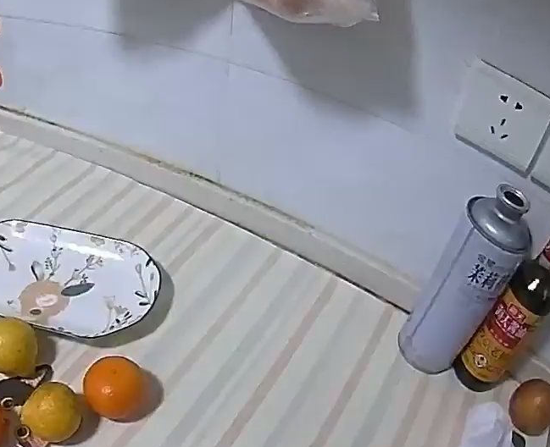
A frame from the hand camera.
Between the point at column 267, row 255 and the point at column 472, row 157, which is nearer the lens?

point at column 472, row 157

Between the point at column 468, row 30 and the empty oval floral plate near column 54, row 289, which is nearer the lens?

point at column 468, row 30

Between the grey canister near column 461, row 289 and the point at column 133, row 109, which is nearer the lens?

grey canister near column 461, row 289

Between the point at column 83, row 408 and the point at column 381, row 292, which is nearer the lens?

point at column 83, row 408

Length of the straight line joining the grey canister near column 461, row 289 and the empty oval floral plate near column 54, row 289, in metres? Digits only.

0.470

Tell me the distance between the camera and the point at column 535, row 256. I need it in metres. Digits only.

0.560

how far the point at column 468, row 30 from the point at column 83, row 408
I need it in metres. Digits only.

0.550

